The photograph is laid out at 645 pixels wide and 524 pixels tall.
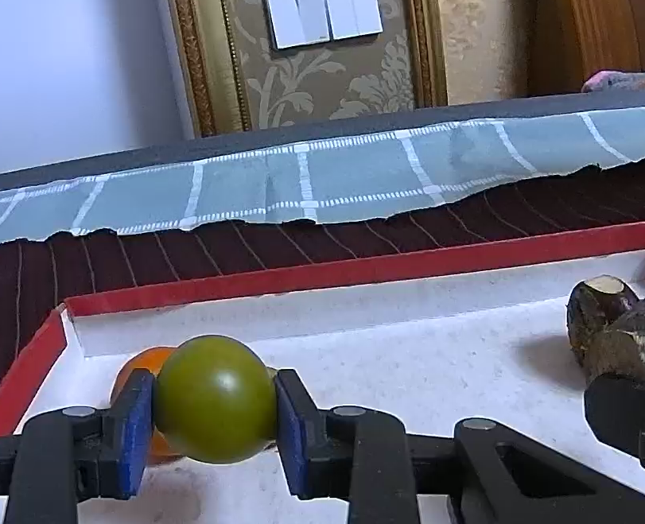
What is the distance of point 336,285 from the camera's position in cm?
27.3

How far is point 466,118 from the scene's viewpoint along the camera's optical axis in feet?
1.832

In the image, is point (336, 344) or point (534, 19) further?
point (534, 19)

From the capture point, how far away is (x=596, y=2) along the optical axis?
0.899 meters

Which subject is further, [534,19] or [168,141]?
[534,19]

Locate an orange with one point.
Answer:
[155,359]

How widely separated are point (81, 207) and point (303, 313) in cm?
27.5

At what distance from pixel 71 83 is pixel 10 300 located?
0.575m

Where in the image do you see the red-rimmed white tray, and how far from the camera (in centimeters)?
(351, 327), 27.9 centimeters

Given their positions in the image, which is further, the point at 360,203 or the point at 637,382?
the point at 360,203

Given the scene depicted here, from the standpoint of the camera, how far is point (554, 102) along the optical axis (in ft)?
1.900

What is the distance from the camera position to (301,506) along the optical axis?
0.632ft

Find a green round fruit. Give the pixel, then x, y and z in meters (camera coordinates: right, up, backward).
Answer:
(214, 399), at (-0.024, -0.032, -0.134)

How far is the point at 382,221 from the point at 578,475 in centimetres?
30.3

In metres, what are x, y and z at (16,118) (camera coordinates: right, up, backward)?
(-0.448, 0.214, -0.783)

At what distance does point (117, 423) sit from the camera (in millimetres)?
108

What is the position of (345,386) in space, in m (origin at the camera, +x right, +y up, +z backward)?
(0.010, -0.052, -0.247)

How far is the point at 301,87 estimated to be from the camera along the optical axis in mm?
836

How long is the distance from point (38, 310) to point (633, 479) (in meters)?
0.312

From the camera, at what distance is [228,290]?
27.0cm
